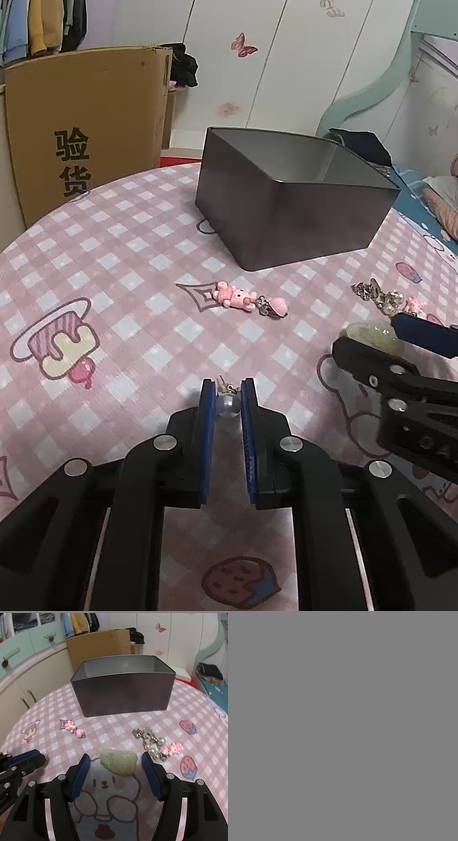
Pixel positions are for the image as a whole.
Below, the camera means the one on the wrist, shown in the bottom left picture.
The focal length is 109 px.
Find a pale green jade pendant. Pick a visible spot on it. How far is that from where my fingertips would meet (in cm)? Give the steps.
Where the fingertips would meet: pixel (115, 759), depth ~ 12.9 cm
Pale green jade pendant: pixel (119, 764), depth ~ 11.5 cm
Forward = object depth - fingertip depth = 11.5 - 12.9 = -1.4 cm
Right of the fingertips ~ 0.4 cm
Down from the fingertips ~ 0.1 cm
Distance = sqrt(forward**2 + right**2 + down**2) = sqrt((-1.4)**2 + 0.4**2 + 0.1**2) = 1.5 cm
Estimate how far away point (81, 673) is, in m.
0.164
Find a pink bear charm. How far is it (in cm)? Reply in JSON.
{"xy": [72, 728], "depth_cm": 15.9}
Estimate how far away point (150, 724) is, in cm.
15.3
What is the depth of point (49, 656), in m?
0.549
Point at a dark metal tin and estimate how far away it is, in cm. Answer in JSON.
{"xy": [124, 697], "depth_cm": 14.6}
